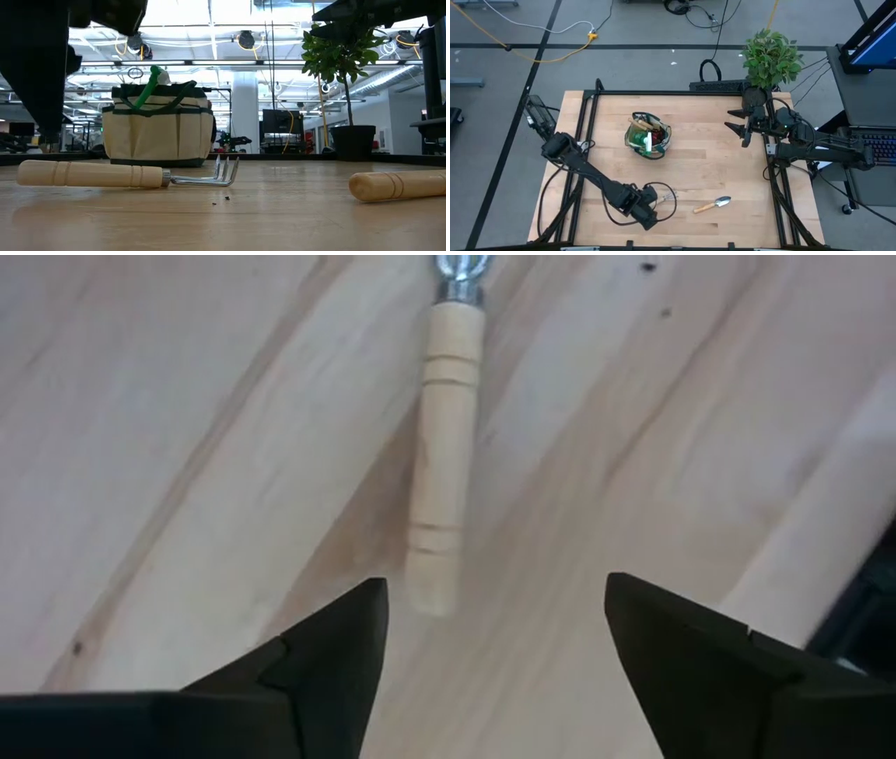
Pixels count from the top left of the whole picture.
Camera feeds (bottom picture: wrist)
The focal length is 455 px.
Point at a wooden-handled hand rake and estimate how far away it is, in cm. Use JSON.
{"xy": [437, 465], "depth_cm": 13.6}
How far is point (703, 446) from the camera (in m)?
0.164
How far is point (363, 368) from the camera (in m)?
0.141
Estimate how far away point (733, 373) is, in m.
0.163
